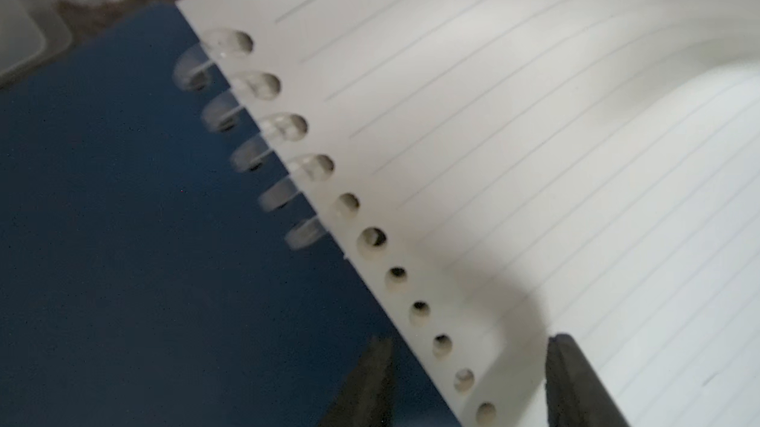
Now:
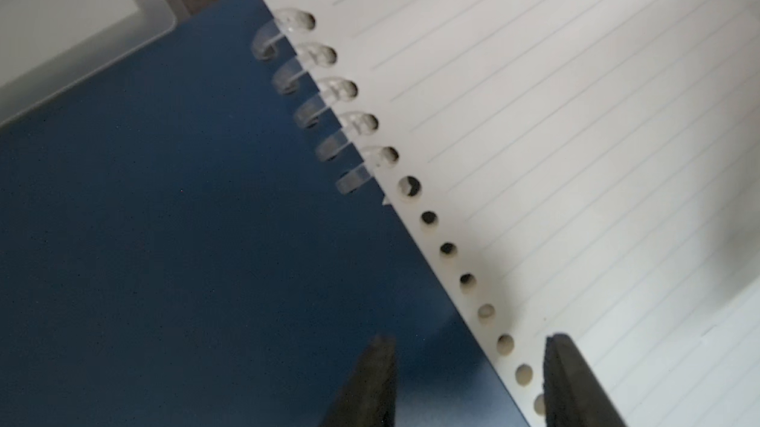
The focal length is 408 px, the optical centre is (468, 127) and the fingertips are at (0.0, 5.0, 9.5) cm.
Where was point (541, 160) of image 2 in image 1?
[522, 199]
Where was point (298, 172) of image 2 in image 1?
[241, 225]
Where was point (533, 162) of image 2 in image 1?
[515, 202]
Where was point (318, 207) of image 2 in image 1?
[267, 265]
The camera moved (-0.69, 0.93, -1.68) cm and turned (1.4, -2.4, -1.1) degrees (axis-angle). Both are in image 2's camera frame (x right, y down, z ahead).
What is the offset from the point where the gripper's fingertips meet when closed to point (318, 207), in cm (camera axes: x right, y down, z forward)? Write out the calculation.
Match in image 1: (267, 265)
Lens distortion: small
With the camera's turn undone = (267, 265) rotated by (-1.4, 2.4, 1.1) degrees = (284, 270)
Shift in y = 270 - 207 = 63 px
Pixels from centre = 270 - 127 = 143 px
Depth = (focal length * move down - pixels from centre * move ahead) / shift = (408 * 0.93 - 143 * (-1.68)) / 63 = (379.44 - (-240.24)) / 63 = 619.68 / 63 = 9.8 cm
Right of the camera = (x - centre x) * depth / focal length = (318 - 468) * 9.8 / 408 = -3.6 cm
Down from the camera = (y - centre y) * depth / focal length = (207 - 127) * 9.8 / 408 = 1.9 cm
From the fingertips = (right, down, depth) - fingertips = (-3.6, 1.9, 9.8) - (0.0, 5.0, 9.5) = (-3.6, -3.1, 0.3) cm
Between the fingers? no
